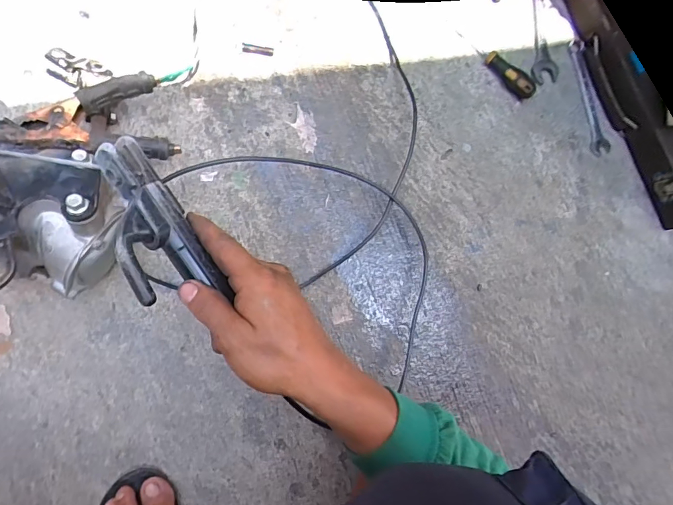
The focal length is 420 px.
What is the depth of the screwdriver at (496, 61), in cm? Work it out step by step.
Opposite edges: (455, 31), (533, 94)
Actual size parallel to the image plane ≈ 13.2 cm
Apparent size = √((533 − 455)² + (94 − 31)²) = 100 px
Depth = focal length × actual size ÷ apparent size = 420 × 13.2 ÷ 100 = 55.4 cm
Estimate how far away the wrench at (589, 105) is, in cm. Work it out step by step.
Opposite edges: (570, 43), (602, 154)
Actual size parallel to the image plane ≈ 16.2 cm
Apparent size = √((602 − 570)² + (154 − 43)²) = 116 px
Depth = focal length × actual size ÷ apparent size = 420 × 16.2 ÷ 116 = 58.7 cm
